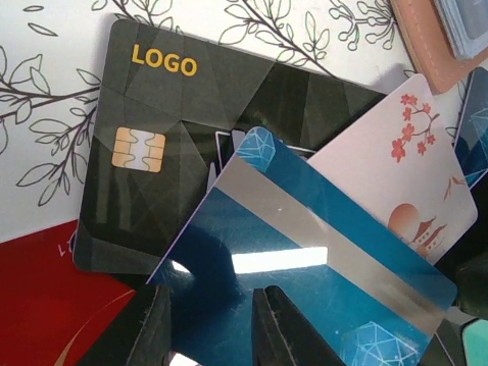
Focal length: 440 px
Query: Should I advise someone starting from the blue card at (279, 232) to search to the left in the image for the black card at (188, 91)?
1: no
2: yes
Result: 2
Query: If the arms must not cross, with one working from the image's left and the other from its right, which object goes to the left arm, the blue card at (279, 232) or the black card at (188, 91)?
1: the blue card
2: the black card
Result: 2
